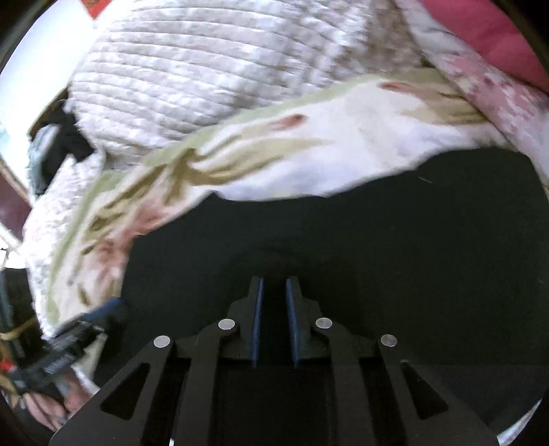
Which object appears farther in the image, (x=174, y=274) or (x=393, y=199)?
(x=174, y=274)

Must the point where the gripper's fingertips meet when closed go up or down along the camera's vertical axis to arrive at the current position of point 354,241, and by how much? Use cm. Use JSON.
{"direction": "up", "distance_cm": 2.9}

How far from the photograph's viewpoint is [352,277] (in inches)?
4.53

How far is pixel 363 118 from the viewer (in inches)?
8.09

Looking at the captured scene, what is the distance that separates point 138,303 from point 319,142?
0.246m

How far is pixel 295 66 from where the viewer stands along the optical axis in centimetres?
30.8

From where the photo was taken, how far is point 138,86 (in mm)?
351

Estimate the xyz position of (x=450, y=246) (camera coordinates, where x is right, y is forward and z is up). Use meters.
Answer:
(0.109, 0.096, -0.010)

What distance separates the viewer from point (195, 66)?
12.81 inches

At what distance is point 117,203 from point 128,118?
9.78 inches

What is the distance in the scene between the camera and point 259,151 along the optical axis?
0.236m

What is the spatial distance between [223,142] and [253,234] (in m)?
0.202

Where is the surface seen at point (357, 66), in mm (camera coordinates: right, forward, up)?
(162, 290, 314)

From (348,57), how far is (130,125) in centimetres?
53.7

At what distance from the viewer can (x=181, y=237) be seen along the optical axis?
192 millimetres

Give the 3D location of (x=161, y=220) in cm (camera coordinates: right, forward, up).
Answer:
(-15.6, 26.7, 1.4)

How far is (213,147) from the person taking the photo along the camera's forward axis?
0.315 m

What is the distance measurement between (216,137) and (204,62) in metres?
0.196

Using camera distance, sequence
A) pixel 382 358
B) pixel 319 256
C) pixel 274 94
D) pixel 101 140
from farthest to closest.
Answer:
1. pixel 101 140
2. pixel 274 94
3. pixel 319 256
4. pixel 382 358

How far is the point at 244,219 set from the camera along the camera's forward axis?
175mm

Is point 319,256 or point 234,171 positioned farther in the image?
point 234,171

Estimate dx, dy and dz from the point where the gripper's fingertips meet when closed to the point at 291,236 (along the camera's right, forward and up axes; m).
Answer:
(0.012, 0.018, 0.032)

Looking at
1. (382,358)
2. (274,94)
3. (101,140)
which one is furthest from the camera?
(101,140)

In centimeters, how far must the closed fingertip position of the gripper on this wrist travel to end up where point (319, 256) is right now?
3.5

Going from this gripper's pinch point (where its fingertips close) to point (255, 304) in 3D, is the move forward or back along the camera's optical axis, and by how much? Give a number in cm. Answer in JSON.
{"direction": "back", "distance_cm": 3.7}

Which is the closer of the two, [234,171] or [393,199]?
[393,199]

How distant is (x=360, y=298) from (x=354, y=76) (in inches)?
15.99
